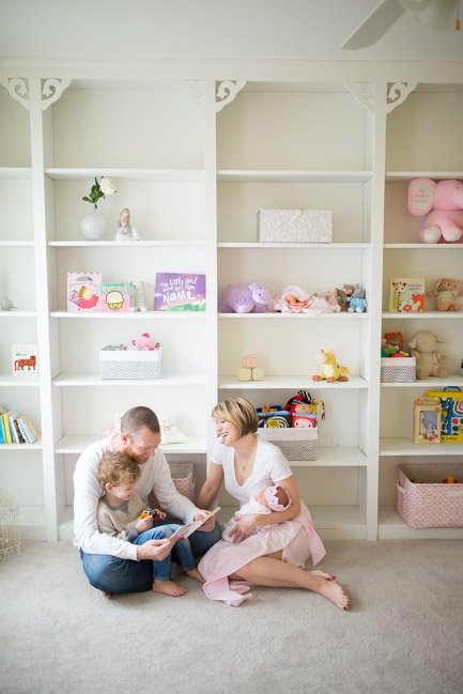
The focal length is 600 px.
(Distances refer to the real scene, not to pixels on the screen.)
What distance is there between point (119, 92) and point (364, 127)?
1397mm

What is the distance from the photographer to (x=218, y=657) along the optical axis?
7.49 feet

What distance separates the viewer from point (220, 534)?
306 centimetres

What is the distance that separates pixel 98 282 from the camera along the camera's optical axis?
3.32 metres

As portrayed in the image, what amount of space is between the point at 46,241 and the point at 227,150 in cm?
114

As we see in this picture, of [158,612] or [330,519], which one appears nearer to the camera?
[158,612]

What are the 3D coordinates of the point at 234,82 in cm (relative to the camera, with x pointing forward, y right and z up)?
(310, 2, 137)

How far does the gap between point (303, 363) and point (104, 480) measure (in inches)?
56.1

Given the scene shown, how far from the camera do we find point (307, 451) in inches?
130

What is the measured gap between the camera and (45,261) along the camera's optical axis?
3143 mm

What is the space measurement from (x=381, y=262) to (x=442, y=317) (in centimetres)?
45

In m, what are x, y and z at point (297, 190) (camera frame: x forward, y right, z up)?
(3.45, 0.38, 0.90)

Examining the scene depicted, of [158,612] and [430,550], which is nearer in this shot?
[158,612]

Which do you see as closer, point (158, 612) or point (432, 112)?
point (158, 612)

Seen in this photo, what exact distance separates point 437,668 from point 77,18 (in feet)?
9.76

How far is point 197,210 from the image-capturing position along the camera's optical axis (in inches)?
136

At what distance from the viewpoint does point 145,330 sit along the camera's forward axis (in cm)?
353

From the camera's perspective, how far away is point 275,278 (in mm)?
3498

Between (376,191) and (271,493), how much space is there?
1.65 m

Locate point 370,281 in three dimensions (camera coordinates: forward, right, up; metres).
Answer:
(3.22, 0.75, 0.35)

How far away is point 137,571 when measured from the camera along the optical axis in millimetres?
2682
